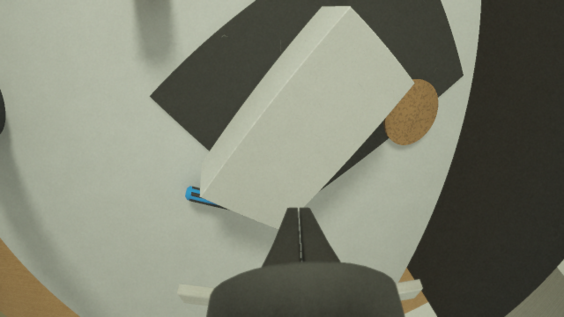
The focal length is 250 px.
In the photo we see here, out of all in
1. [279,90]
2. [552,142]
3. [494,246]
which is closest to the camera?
[279,90]

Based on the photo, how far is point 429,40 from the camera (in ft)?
0.796

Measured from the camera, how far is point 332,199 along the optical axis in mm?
338

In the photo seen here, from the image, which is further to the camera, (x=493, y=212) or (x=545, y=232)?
(x=493, y=212)

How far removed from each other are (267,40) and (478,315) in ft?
2.900

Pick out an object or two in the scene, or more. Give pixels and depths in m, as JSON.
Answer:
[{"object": "box", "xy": [304, 118], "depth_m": 0.197}, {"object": "coaster", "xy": [412, 114], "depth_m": 0.287}]

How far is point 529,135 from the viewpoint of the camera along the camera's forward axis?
1.160 feet

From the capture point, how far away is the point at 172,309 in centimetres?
41.6

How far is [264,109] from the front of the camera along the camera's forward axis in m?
0.187

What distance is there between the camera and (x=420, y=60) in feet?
0.834

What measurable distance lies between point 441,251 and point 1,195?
3.586 ft

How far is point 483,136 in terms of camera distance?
49.0cm

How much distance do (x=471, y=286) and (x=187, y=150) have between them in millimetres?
826

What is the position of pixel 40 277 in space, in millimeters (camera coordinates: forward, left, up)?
(304, 487, -240)

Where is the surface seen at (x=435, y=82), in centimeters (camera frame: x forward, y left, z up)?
(27.5, -19.7, 9.7)

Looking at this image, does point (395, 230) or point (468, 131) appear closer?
point (395, 230)

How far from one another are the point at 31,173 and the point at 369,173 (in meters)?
0.453

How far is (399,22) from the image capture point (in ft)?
0.739
